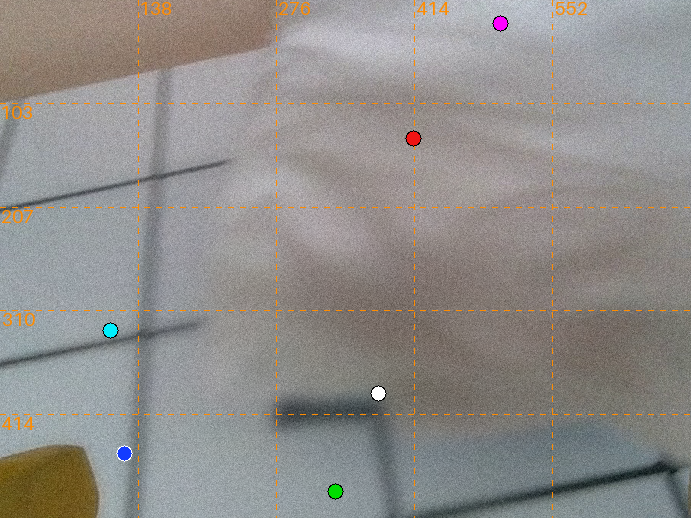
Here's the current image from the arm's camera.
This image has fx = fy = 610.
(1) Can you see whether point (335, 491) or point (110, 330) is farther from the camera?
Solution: point (110, 330)
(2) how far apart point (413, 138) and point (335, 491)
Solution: about 13.4 centimeters
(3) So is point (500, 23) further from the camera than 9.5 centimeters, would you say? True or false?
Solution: true
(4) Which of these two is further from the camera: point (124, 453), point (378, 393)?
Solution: point (124, 453)
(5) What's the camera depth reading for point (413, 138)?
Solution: about 20.5 centimeters
